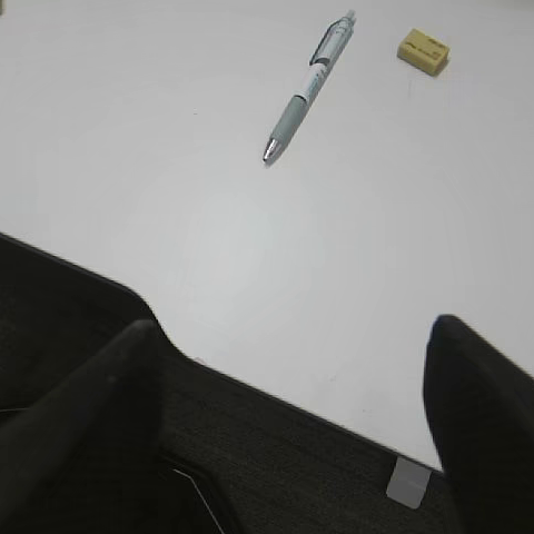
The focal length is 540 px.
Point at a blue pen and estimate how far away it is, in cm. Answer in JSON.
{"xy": [306, 91], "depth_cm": 38.3}
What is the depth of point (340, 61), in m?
0.404
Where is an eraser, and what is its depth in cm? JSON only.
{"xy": [423, 50], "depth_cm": 39.7}
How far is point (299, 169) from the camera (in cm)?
36.6
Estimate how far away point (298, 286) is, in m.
0.333
